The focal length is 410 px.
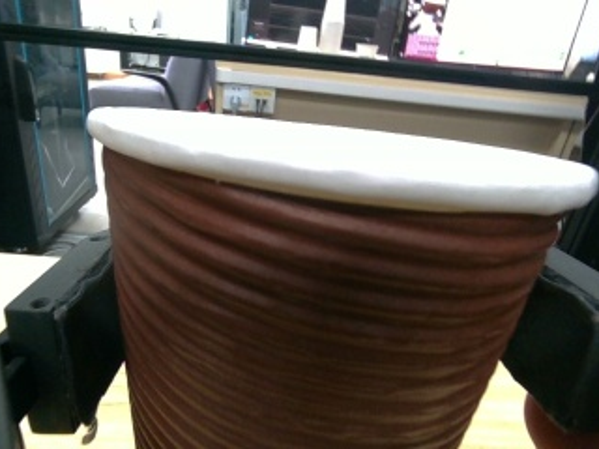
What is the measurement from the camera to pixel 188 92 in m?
3.21

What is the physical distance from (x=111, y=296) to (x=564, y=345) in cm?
8.3

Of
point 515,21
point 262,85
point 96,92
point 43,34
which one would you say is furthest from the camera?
point 96,92

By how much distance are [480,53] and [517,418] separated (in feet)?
5.68

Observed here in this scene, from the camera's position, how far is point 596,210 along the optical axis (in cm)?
108.7

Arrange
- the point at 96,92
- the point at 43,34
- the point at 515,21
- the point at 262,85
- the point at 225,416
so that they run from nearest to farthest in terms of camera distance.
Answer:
the point at 225,416 < the point at 43,34 < the point at 262,85 < the point at 515,21 < the point at 96,92

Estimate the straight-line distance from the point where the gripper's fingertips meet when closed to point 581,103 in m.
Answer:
1.58

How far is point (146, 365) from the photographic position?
0.212ft

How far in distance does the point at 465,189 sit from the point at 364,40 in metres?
1.77

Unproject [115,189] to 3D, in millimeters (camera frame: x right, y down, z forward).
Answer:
(-27, -5, 58)

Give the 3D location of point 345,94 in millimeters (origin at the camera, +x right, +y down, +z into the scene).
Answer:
(148, -428, 1351)

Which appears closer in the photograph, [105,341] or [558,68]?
[105,341]

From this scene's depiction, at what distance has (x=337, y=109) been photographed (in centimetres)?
138.9

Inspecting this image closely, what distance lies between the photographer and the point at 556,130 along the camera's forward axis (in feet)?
4.72

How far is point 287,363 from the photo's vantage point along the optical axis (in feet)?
0.18

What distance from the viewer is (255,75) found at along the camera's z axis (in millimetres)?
1310

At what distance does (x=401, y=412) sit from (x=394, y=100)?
55.65 inches

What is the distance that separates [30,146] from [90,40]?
23.80 inches

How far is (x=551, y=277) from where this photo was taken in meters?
0.08

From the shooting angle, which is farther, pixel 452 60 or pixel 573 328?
pixel 452 60

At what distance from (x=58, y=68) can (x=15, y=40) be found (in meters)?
0.83

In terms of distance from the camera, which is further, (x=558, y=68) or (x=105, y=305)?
(x=558, y=68)

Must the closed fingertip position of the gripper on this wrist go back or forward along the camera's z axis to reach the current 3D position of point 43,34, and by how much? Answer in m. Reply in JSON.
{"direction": "forward", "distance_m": 0.749}

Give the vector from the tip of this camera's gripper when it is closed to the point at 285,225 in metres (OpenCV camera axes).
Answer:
(-0.002, -0.006, -0.066)

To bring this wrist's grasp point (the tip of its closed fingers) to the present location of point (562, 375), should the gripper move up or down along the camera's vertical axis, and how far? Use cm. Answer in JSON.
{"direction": "down", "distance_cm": 2.0}

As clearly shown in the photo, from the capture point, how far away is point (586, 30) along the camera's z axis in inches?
60.14

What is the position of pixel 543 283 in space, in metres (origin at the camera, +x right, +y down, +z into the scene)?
(0.044, 0.011, 0.077)
